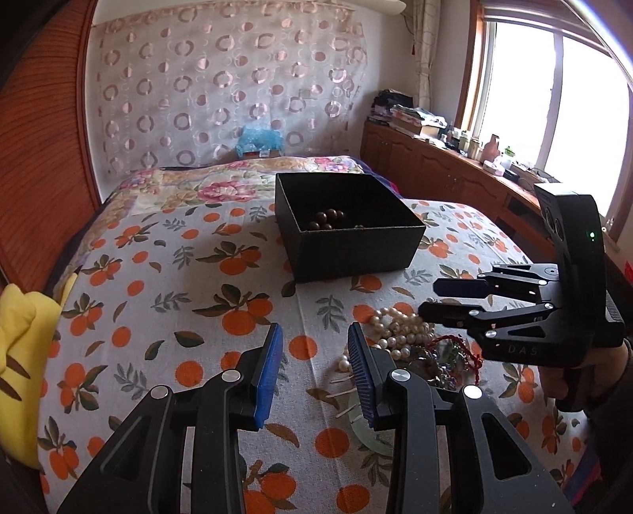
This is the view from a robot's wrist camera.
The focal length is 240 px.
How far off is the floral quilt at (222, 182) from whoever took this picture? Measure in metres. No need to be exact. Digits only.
1.08
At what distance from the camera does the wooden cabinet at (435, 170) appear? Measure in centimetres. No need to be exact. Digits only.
142
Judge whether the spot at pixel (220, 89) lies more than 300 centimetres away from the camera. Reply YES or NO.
NO.
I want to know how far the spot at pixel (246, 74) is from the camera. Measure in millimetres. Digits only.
1397
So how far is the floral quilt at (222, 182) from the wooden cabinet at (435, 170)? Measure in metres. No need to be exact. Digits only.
1.34
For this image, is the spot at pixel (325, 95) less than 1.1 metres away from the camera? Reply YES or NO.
NO.
